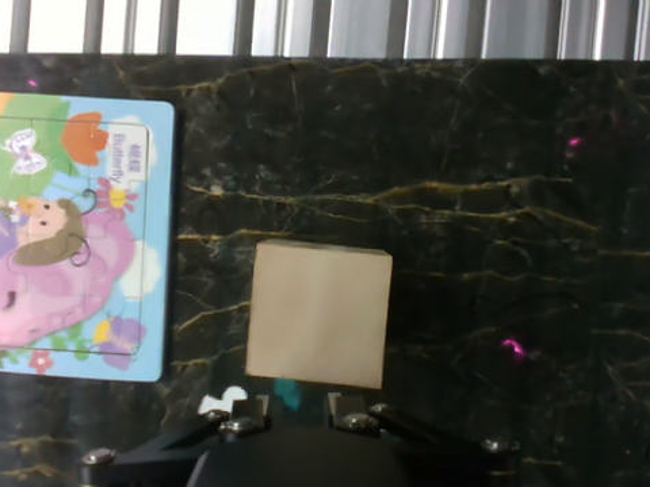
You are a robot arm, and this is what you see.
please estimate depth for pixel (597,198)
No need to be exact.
13in.
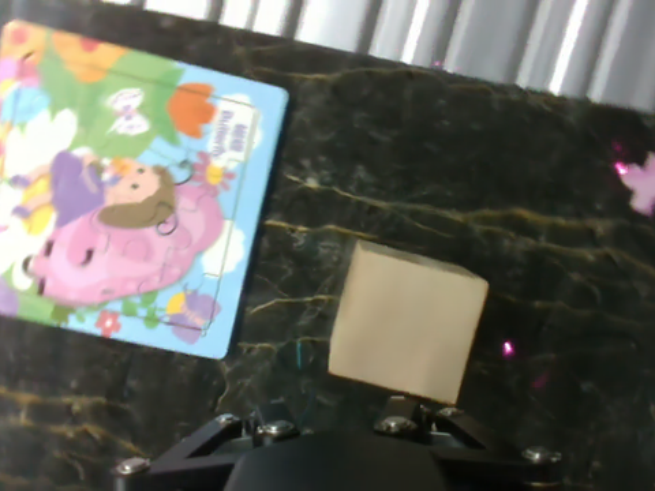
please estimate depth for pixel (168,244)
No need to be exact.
13in.
